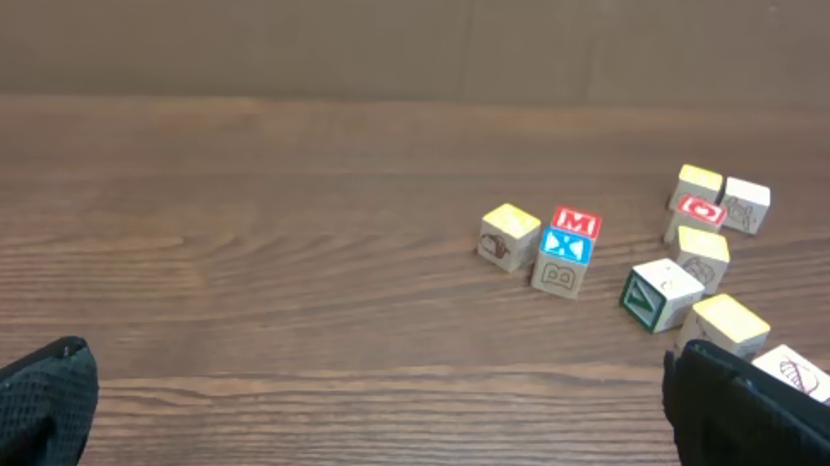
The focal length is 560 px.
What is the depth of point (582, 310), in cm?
34.6
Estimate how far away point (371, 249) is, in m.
0.39
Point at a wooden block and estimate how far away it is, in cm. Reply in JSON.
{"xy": [662, 290], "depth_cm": 32.5}
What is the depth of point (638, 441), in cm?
26.9
